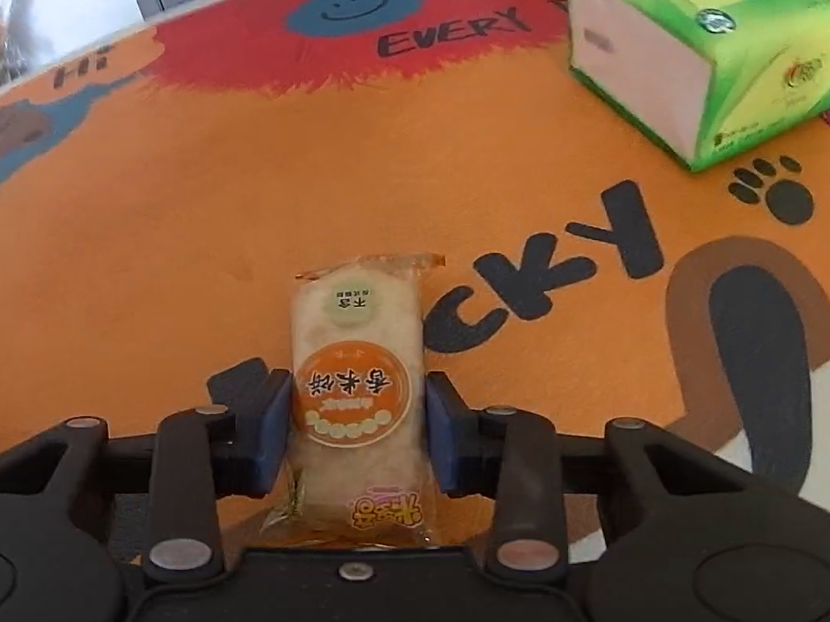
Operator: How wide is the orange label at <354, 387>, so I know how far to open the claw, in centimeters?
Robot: I'd put it at 2.5 cm.
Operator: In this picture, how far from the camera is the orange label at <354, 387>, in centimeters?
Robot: It's about 12.8 cm away.
